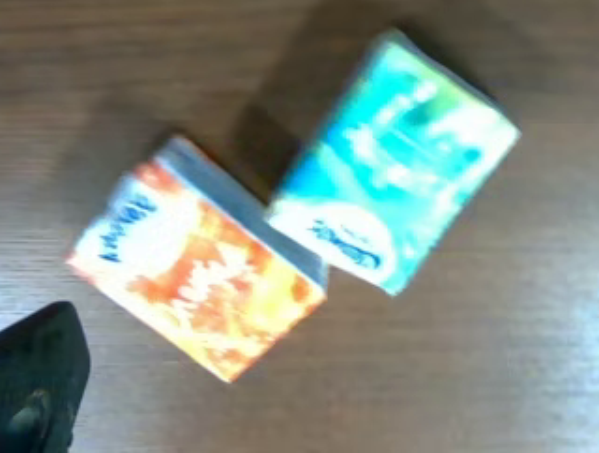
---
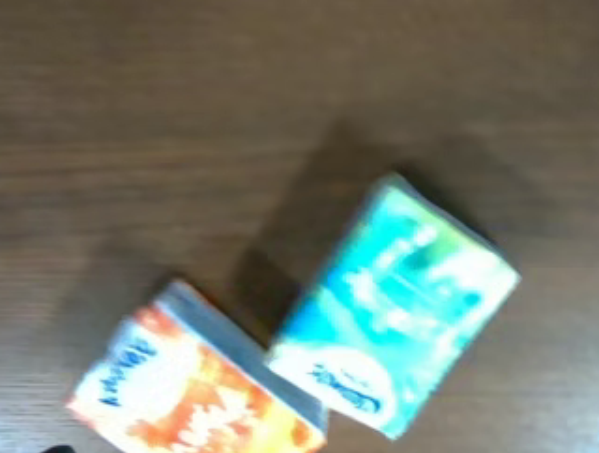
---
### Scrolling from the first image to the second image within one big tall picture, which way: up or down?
Up

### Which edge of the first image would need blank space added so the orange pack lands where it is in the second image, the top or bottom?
Top

